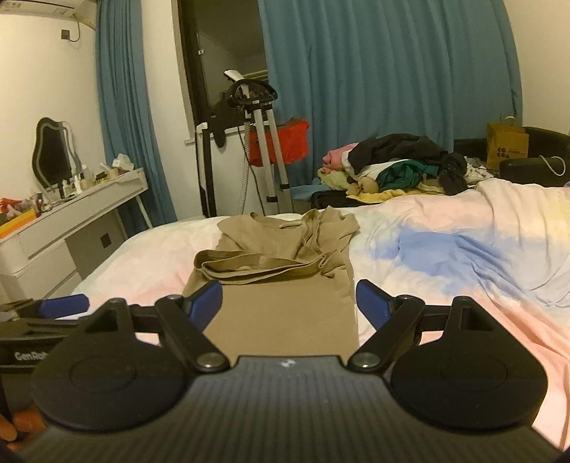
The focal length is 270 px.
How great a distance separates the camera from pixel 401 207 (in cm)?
55.7

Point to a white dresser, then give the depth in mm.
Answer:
(64, 228), 942 mm

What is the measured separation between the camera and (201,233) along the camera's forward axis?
62.0 centimetres

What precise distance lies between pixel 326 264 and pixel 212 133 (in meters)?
1.507

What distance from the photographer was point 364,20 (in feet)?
3.866

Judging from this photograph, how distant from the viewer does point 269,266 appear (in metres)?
0.392

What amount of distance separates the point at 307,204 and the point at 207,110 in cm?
103.1

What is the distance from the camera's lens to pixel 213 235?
0.599 metres

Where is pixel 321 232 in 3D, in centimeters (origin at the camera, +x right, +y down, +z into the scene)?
(5.8, 1.9, 48.4)

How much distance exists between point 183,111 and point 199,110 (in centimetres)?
12.9

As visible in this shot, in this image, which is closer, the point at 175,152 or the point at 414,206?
the point at 414,206

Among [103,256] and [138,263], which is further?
[103,256]

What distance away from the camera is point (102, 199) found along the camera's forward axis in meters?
1.232

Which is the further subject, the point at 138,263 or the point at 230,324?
the point at 138,263

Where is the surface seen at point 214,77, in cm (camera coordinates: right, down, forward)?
(-53.5, -102.8, 162.8)

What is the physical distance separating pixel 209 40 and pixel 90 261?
68.94 inches

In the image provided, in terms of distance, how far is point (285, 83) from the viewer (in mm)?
1387

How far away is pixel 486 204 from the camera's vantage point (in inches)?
18.67
